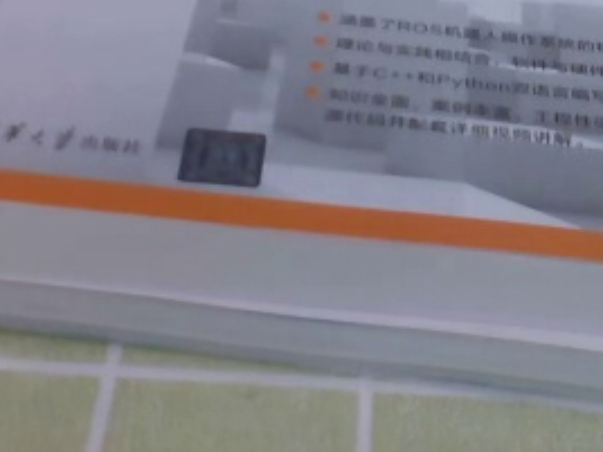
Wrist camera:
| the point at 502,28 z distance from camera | 300mm |
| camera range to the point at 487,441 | 265mm |
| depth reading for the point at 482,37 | 298mm |
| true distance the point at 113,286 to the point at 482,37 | 96mm |
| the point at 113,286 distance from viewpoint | 274mm |
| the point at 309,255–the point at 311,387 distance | 30mm |
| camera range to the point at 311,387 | 277mm |
